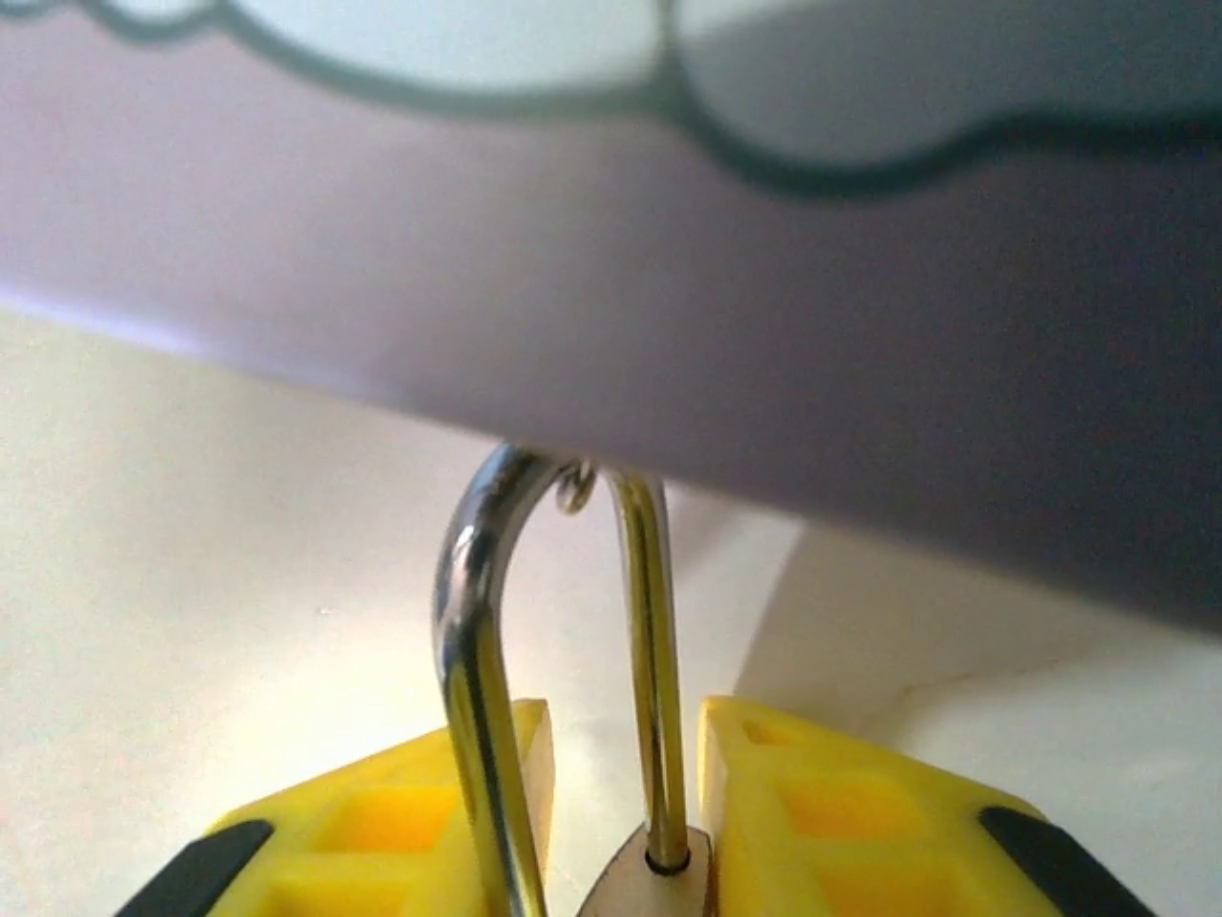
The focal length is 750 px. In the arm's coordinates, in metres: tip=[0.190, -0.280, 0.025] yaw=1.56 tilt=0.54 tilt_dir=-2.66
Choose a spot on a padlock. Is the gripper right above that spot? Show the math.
Padlock: at (650, 883)
Spot straight below the gripper: (637, 718)
Gap right in the image ≈ 0.004 m
Gap up in the image ≈ -0.014 m
Image right, in the arm's axes = (cos(yaw), sin(yaw)) = (cos(1.56), sin(1.56)) = (0.011, 1.000)
Image up, in the arm's axes = (-sin(yaw), cos(yaw)) = (-1.000, 0.011)
Move = gap right * image right + gap up * image up = 0.004 * (0.011, 1.000) + (-0.014) * (-1.000, 0.011) = (0.014, 0.004) m
Goal = tip + move = (0.190, -0.280) + (0.014, 0.004) = (0.204, -0.276) m
Distance to move = sqrt(0.014^2 + 0.004^2) = 0.015 m
Lined up (within 0.02 m)? 0.015 < 0.02, so yes
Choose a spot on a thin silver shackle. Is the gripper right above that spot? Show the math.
Thin silver shackle: at (461, 650)
Spot straight below the gripper: (637, 718)
Gap right in the image ≈ -0.003 m
Gap up in the image ≈ 0.019 m
Image right, in the arm's axes = (cos(yaw), sin(yaw)) = (cos(1.56), sin(1.56)) = (0.011, 1.000)
Image up, in the arm's axes = (-sin(yaw), cos(yaw)) = (-1.000, 0.011)
Move = gap right * image right + gap up * image up = -0.003 * (0.011, 1.000) + 0.019 * (-1.000, 0.011) = (-0.019, -0.003) m
Goal = tip + move = (0.190, -0.280) + (-0.019, -0.003) = (0.171, -0.283) m
Distance to move = sqrt((-0.019)^2 + (-0.003)^2) = 0.019 m
Lined up (within 0.02 m)? 0.019 < 0.02, so yes
